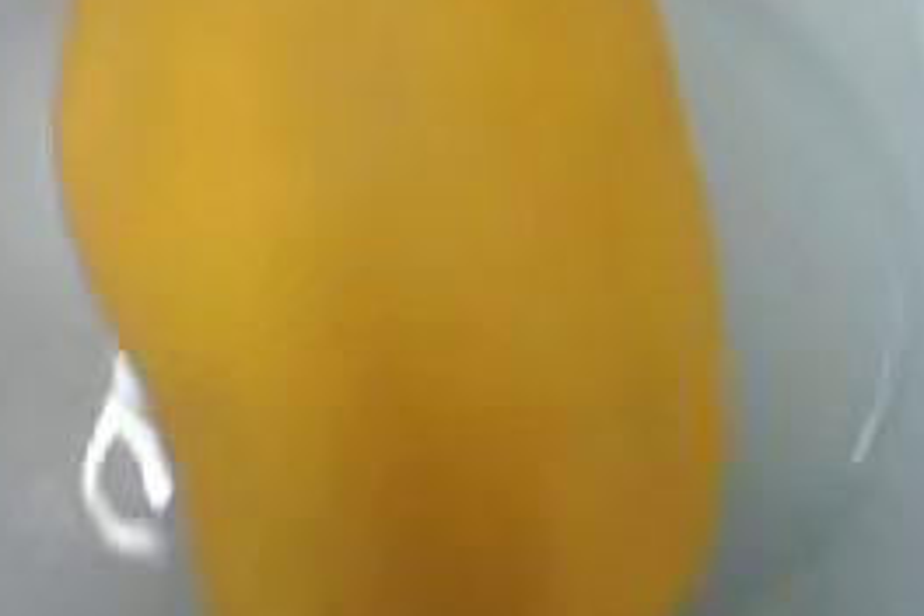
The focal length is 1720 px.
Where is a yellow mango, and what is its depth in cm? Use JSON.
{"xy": [379, 176], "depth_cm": 14.4}
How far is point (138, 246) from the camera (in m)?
0.154
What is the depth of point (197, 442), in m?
0.155
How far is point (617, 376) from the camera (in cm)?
15.1
